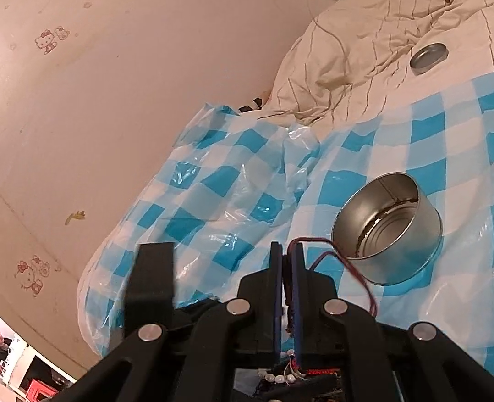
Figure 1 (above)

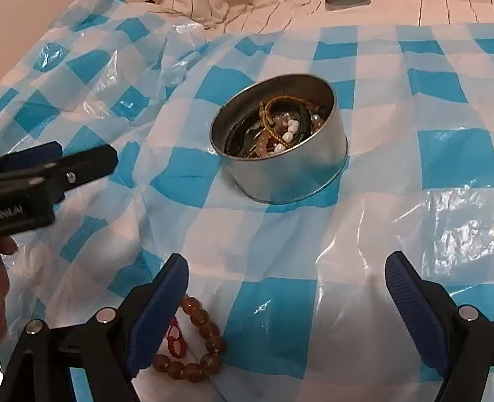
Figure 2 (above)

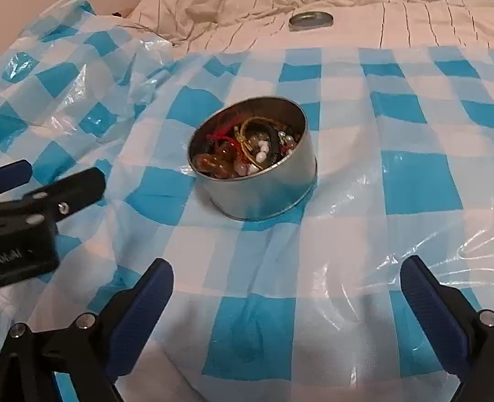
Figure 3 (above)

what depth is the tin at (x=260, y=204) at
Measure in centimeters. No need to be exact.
Looking through the camera, the tin at (x=260, y=204) is about 20 cm away.
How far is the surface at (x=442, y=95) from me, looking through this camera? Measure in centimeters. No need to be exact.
In camera coordinates, the surface at (x=442, y=95) has a depth of 24 cm.
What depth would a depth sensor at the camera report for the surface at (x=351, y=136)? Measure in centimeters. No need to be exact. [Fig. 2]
The surface at (x=351, y=136) is at a depth of 21 cm.
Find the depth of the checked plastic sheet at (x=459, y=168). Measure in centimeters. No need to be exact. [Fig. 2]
From the lens, the checked plastic sheet at (x=459, y=168) is about 13 cm away.
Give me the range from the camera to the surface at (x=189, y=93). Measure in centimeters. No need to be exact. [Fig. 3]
The surface at (x=189, y=93) sits 30 cm from the camera.
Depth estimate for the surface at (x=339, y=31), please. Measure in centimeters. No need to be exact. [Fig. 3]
The surface at (x=339, y=31) sits 46 cm from the camera.
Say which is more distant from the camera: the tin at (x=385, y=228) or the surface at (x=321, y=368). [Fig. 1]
Measured from the camera, the farther of the tin at (x=385, y=228) and the surface at (x=321, y=368) is the tin at (x=385, y=228).
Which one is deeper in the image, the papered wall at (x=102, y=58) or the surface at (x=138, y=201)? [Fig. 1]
Between the surface at (x=138, y=201) and the papered wall at (x=102, y=58), the greater distance from the camera belongs to the papered wall at (x=102, y=58).
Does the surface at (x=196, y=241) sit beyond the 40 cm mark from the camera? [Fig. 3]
No.
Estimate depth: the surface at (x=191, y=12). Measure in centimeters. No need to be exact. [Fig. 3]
From the lens, the surface at (x=191, y=12) is about 60 cm away.
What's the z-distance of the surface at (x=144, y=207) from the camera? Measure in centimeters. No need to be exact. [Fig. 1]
The picture puts the surface at (x=144, y=207) at a depth of 56 cm.
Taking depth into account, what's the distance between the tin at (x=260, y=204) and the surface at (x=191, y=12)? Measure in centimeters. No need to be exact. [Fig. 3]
The 3D distance between the tin at (x=260, y=204) and the surface at (x=191, y=12) comes to 64 cm.
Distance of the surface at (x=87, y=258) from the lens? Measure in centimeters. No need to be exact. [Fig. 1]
The range from the camera to the surface at (x=87, y=258) is 72 cm.
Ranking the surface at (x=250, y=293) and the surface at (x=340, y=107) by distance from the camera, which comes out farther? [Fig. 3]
Between the surface at (x=250, y=293) and the surface at (x=340, y=107), the one lying at greater depth is the surface at (x=340, y=107).
